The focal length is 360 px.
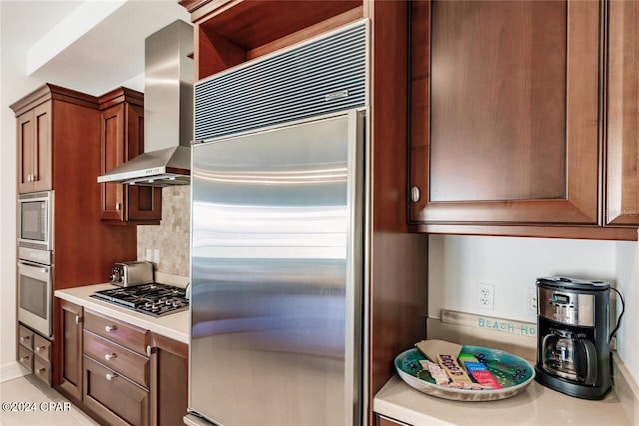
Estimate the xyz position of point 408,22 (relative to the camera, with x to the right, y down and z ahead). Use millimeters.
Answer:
(308, -656, 1247)

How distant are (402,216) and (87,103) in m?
2.78

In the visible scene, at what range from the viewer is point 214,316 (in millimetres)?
1374

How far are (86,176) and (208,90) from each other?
6.50 ft

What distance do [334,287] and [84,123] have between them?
2.75 m

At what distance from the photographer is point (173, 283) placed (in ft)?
9.11

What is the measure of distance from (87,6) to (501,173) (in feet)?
9.24

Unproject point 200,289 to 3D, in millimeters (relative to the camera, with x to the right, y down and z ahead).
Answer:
(-468, 300, 1419)

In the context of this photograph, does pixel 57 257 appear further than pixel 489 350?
Yes

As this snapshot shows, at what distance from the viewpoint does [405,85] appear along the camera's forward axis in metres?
1.24

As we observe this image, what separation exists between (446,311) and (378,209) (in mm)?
667

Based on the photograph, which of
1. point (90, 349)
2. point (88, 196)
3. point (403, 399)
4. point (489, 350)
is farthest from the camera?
point (88, 196)

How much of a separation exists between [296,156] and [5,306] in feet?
11.1

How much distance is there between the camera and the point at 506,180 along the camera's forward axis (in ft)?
3.50

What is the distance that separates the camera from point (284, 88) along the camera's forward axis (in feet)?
3.99

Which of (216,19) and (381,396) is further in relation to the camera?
(216,19)

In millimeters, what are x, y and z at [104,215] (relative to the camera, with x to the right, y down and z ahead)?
(-1714, 20, 2881)

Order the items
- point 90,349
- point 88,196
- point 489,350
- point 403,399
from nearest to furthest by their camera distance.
point 403,399 < point 489,350 < point 90,349 < point 88,196

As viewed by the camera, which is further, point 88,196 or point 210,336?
point 88,196

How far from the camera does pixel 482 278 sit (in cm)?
141

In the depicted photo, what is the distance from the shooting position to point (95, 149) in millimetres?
2893

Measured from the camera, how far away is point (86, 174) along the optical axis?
2.85m

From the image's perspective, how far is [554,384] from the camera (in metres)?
1.11
